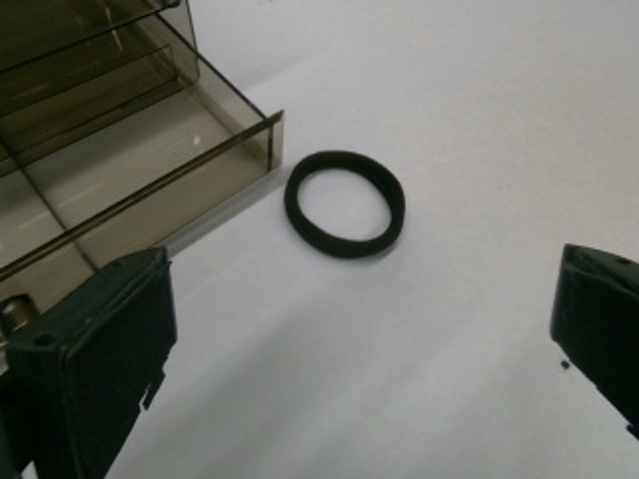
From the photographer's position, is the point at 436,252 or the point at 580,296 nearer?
the point at 580,296

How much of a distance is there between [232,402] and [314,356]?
0.029m

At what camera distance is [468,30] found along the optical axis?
9.30 inches

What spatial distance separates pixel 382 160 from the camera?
0.185 m

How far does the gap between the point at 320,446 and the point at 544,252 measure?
112mm

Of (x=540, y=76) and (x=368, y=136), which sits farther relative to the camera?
(x=540, y=76)

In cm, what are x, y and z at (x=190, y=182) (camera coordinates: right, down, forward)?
(-4.2, -1.8, 14.1)

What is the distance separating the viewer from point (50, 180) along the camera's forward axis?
16.3cm

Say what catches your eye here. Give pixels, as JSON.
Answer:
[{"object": "ring", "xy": [346, 204]}]

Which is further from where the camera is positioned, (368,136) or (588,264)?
(368,136)

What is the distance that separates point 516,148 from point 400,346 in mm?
111

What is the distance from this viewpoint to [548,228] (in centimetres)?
17.5

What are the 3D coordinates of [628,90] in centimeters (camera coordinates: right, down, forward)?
(16.0, -7.7, 22.4)

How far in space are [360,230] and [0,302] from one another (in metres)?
0.116

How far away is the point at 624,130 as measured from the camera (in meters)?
0.208

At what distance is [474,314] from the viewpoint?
153mm

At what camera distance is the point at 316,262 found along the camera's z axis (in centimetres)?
15.8

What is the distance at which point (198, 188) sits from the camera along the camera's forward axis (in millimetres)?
147
